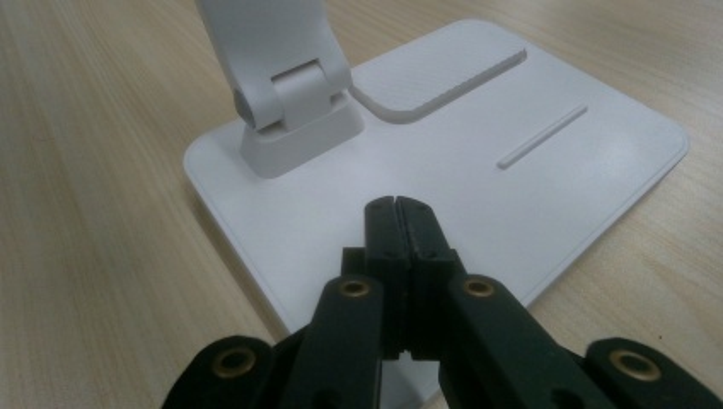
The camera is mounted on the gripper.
Looking at this photo, what's the depth of point [299, 36]? Measure in inches.
=> 4.7
How far away does point [205, 48] sit from the point where this was shot? Measure in inches.
=> 8.8
Is point [171, 130] farther from the camera than point [445, 220], or is it the other way around?
=> point [171, 130]
How far away from the viewer does point [67, 363] sit? Measure in inches.
=> 4.3
How far back from the lens is point [655, 292]? Measure in inches.
=> 4.7
